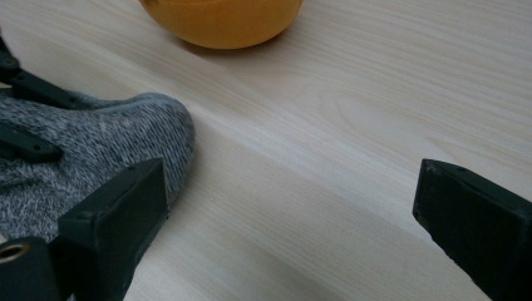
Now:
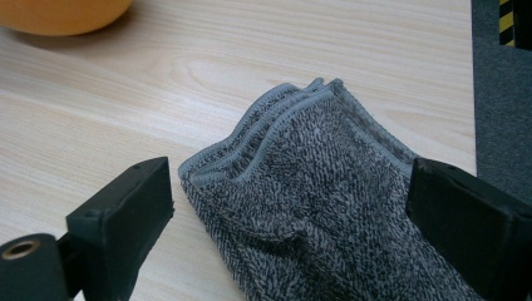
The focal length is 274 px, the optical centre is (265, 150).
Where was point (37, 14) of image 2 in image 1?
[208, 28]
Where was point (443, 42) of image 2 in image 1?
out of view
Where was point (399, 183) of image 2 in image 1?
out of view
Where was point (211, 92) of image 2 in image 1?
[363, 138]
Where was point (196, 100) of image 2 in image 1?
[347, 145]
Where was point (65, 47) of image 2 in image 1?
[211, 57]
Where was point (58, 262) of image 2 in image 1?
on the gripper
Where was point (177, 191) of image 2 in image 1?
[327, 246]
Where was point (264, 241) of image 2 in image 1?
out of view
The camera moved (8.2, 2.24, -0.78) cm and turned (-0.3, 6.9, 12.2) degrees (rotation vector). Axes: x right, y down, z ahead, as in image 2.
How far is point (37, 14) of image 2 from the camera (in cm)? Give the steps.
Match in image 1: (208, 28)
Lens distortion: small
Corrected for the turn = (208, 28) rotated by (0.3, -6.9, -12.2) degrees = (146, 40)
Disparity in x = 146 - 37 = 109 px
Pixels from centre = 146 - 265 = -119 px
Depth = (focal length * move right - pixels from centre * move ahead) / disparity = (274 * 8.2 - (-119) * (-0.78)) / 109 = (2246.8 - 92.82) / 109 = 2153.98 / 109 = 19.8 cm
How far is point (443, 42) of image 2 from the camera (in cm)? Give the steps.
Match in image 1: out of view, so can't triangulate
Estimated depth ≈ 21.9 cm
